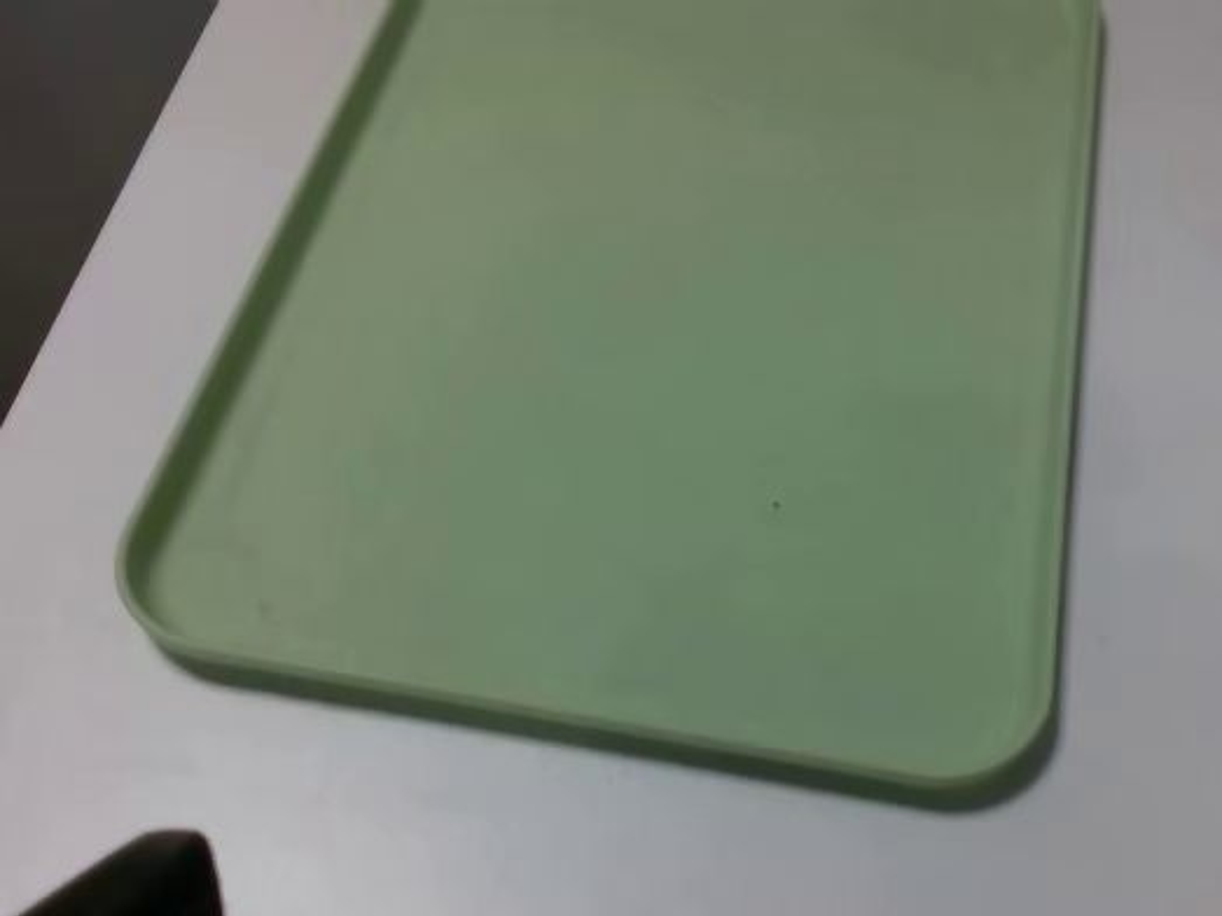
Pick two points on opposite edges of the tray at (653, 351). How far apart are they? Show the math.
Actual span ≈ 27.4 cm
Edge pixels: (221, 349), (1074, 408)
Span in pixels = √((1074 - 221)² + (408 - 349)²) = 855 px
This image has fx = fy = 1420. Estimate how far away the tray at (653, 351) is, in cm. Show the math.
Depth = focal length · actual span / span in pixels = 1420 · 27.4 / 855 = 45.5 cm
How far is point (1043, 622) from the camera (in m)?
0.415
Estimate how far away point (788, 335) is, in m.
0.476
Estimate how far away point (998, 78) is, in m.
0.556
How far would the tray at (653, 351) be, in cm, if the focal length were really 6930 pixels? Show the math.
Depth = focal length · actual span / span in pixels = 6930 · 27.4 / 855 = 222.1 cm
